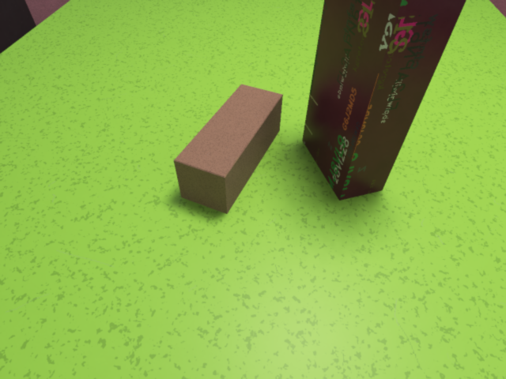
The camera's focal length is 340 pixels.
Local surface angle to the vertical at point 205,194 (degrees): 0°
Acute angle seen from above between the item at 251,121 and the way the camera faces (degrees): 23°
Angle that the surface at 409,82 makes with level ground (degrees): 90°
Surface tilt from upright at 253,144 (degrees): 1°
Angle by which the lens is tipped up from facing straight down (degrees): 42°
